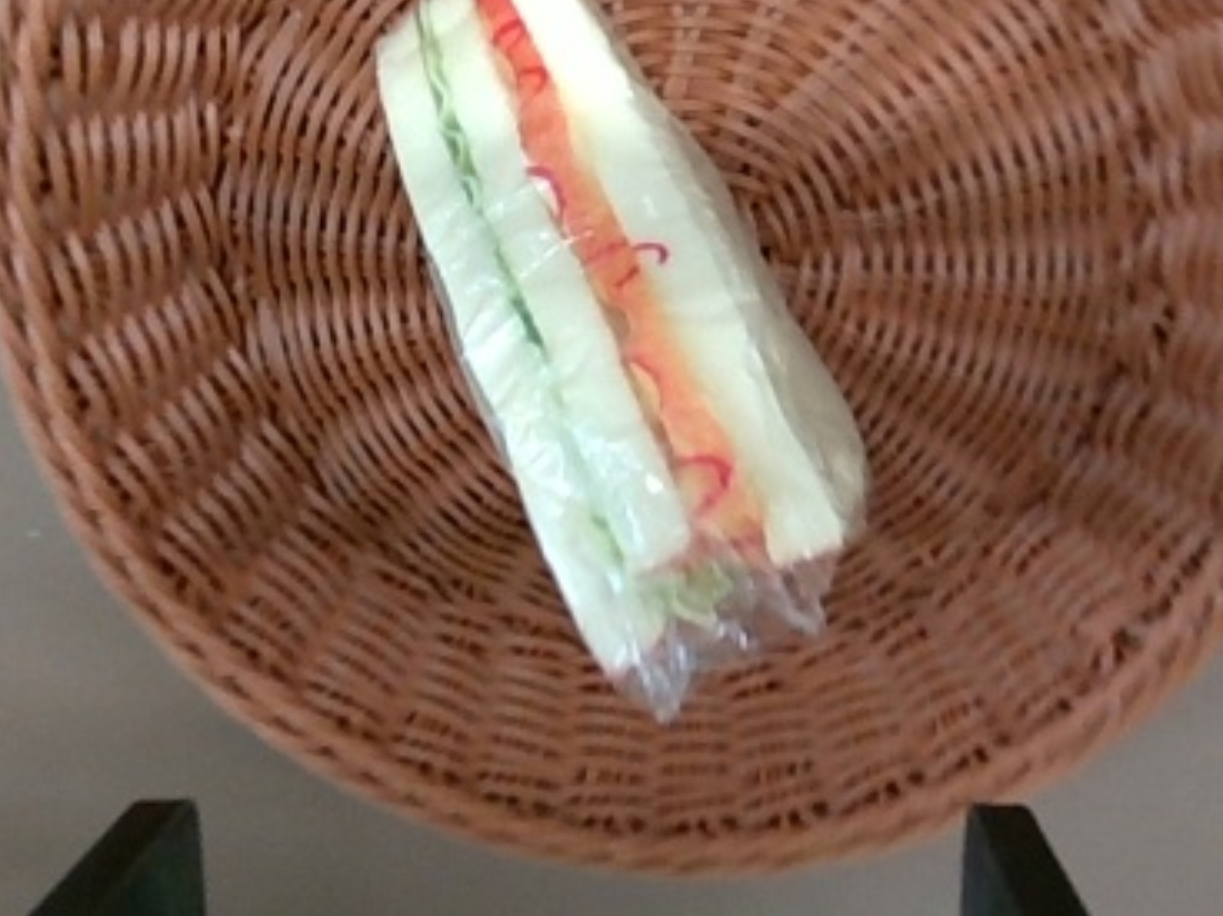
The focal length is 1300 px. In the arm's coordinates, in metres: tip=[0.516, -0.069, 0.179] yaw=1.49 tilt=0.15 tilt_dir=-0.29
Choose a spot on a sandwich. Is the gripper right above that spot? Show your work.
Sandwich: at (618, 354)
Spot straight below the gripper: (621, 635)
Gap right in the image: about -0.001 m
Gap up in the image: about 0.040 m
Image right, in the arm's axes = (cos(yaw), sin(yaw)) = (cos(1.49), sin(1.49)) = (0.081, 0.997)
Image up, in the arm's axes = (-sin(yaw), cos(yaw)) = (-0.997, 0.081)
Move = gap right * image right + gap up * image up = -0.001 * (0.081, 0.997) + 0.040 * (-0.997, 0.081) = (-0.040, 0.002) m
New position = tip + move = (0.516, -0.069) + (-0.040, 0.002) = (0.476, -0.067) m
Distance to move = sqrt((-0.040)^2 + 0.002^2) = 0.040 m
Lined up (within 0.02 m)? 0.040 >= 0.02, so no
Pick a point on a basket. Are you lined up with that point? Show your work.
Basket: at (1078, 194)
Spot straight below the gripper: (621, 635)
Gap right in the image: about 0.099 m
Gap up in the image: about 0.054 m
Image right, in the arm's axes = (cos(yaw), sin(yaw)) = (cos(1.49), sin(1.49)) = (0.081, 0.997)
Image up, in the arm's axes = (-sin(yaw), cos(yaw)) = (-0.997, 0.081)
Move = gap right * image right + gap up * image up = 0.099 * (0.081, 0.997) + 0.054 * (-0.997, 0.081) = (-0.046, 0.103) m
New position = tip + move = (0.516, -0.069) + (-0.046, 0.103) = (0.470, 0.034) m
Distance to move = sqrt((-0.046)^2 + 0.103^2) = 0.113 m
Lined up (within 0.02 m)? 0.113 >= 0.02, so no
